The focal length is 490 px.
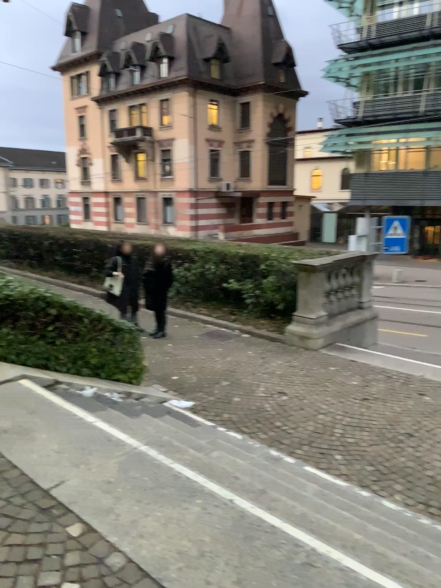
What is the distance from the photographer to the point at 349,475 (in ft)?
13.8

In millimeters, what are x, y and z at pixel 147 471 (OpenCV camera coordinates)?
(-426, 1076, 2865)

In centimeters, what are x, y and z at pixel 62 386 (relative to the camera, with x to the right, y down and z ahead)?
(-138, 86, 427)

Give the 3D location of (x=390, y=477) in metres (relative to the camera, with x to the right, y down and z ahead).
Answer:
(1.51, 1.68, 4.31)

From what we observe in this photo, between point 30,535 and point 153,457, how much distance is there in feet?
2.76

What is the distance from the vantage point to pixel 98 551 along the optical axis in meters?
2.23

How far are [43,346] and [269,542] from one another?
135 inches

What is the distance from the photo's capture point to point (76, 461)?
2971 mm

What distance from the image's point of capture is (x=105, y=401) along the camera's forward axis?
13.2ft

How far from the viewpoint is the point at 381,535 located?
2682 mm

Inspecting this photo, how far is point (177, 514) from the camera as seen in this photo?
97.8 inches

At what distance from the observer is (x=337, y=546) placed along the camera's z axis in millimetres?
2342

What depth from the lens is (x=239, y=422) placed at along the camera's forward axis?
16.2ft

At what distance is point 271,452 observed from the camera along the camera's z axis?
4215 millimetres
